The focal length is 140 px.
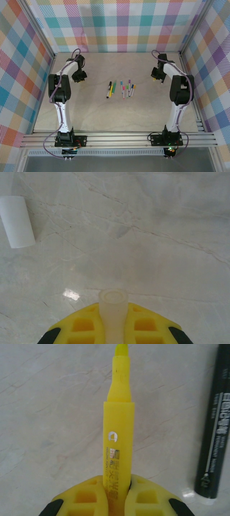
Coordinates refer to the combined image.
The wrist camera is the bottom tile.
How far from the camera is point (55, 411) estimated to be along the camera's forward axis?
0.127 meters

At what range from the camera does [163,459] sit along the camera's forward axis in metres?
0.118

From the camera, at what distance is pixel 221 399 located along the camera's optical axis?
0.092m

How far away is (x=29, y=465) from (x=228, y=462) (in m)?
0.179

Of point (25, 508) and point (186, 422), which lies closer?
point (186, 422)

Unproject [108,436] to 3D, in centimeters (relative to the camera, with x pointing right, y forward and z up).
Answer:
(-0.2, 6.3, -0.3)

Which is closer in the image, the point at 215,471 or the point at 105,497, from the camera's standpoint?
the point at 105,497

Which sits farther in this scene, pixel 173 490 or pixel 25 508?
pixel 25 508

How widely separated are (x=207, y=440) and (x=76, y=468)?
0.112 m

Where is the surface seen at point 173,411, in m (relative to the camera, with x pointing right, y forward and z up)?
(0.047, 0.110, 0.015)

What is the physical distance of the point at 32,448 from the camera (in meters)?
0.138

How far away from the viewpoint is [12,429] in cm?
13.8

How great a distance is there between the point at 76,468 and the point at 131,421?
92 millimetres

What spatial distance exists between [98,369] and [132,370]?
2.7 cm

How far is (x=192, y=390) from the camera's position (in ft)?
0.344

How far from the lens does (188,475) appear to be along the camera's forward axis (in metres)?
0.117

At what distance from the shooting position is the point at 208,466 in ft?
0.338
